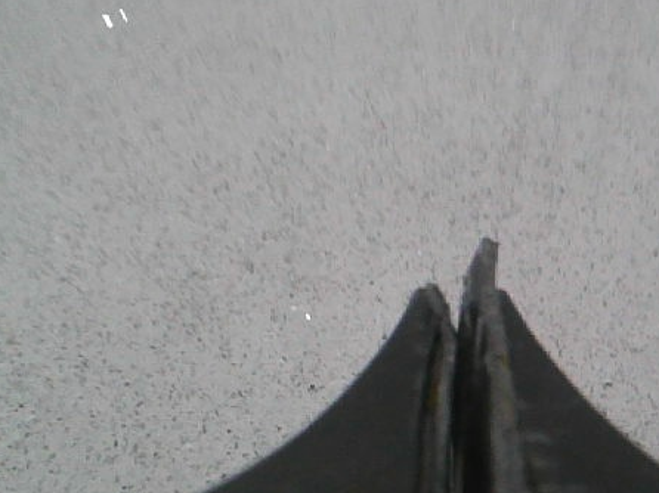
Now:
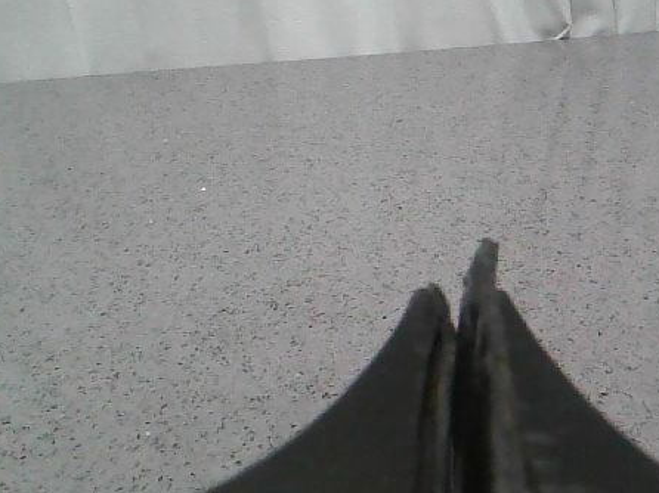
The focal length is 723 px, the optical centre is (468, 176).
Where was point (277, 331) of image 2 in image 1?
[254, 302]
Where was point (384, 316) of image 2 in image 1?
[372, 281]
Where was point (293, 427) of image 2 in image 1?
[279, 430]
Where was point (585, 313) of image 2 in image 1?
[590, 276]
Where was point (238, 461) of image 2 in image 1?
[224, 474]
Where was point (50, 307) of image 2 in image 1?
[4, 270]
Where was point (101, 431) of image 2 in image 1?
[76, 438]
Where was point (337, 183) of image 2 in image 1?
[311, 88]
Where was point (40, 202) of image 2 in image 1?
out of view
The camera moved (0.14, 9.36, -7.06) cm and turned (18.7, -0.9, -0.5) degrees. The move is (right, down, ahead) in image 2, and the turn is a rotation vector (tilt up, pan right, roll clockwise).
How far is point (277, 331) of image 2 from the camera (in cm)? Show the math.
In image 1: (254, 302)
Lens distortion: small
Corrected for the turn = (254, 302) rotated by (-18.7, 0.9, 0.5) degrees = (239, 566)
Disparity in y = 566 - 331 = 235 px
Pixels from centre = 566 - 176 = 390 px
Depth = (focal length * move down - pixels from centre * move ahead) / disparity = (723 * 9.36 - 390 * (-7.06)) / 235 = (6767.28 - (-2753.4)) / 235 = 9520.68 / 235 = 40.5 cm
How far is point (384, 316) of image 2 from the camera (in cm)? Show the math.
In image 1: (372, 281)
Lens distortion: small
Corrected for the turn = (372, 281) rotated by (-18.7, 0.9, 0.5) degrees = (372, 542)
Disparity in y = 542 - 316 = 226 px
Pixels from centre = 542 - 176 = 366 px
Depth = (focal length * move down - pixels from centre * move ahead) / disparity = (723 * 9.36 - 366 * (-7.06)) / 226 = (6767.28 - (-2583.96)) / 226 = 9351.24 / 226 = 41.4 cm
